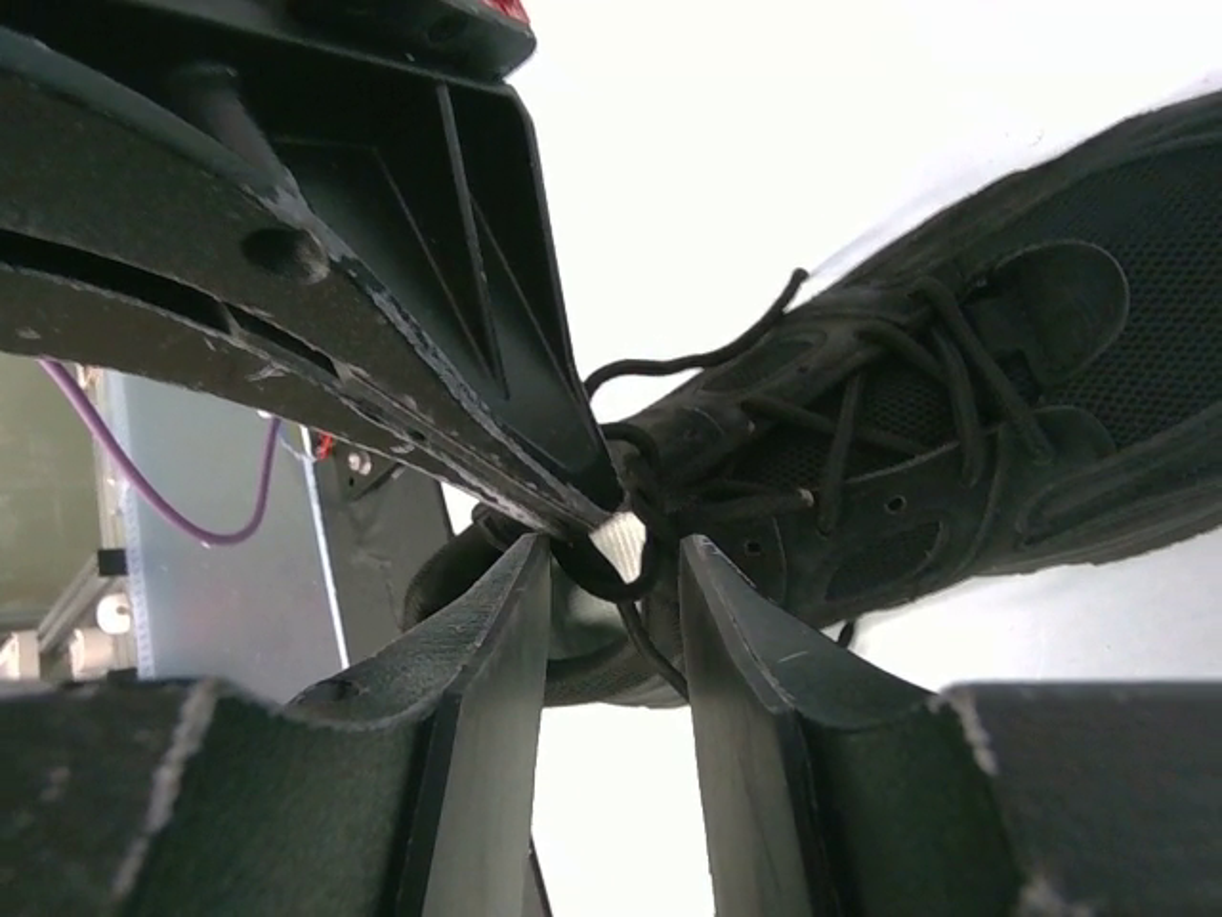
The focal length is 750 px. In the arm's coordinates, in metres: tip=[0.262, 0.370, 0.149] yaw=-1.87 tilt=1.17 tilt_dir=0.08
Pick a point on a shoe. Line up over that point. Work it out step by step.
Shoe: pixel (995, 402)
Where the gripper would land: (613, 547)
Gap right in the picture ≈ 0.060 m
Gap up in the picture ≈ 0.029 m
Picture right, in the arm's axes = (cos(yaw), sin(yaw)) = (cos(-1.87), sin(-1.87)) = (-0.295, -0.956)
Picture up, in the arm's axes = (-sin(yaw), cos(yaw)) = (0.956, -0.295)
Move = gap right × picture right + gap up × picture up = 0.060 × (-0.295, -0.956) + 0.029 × (0.956, -0.295) = (0.010, -0.066) m
Goal = tip + move = (0.262, 0.370) + (0.010, -0.066) = (0.272, 0.304) m
Length of the move = √(0.010² + (-0.066)²) = 0.067 m
Lined up before the move (within 0.02 m)? 0.067 ≥ 0.02, so no
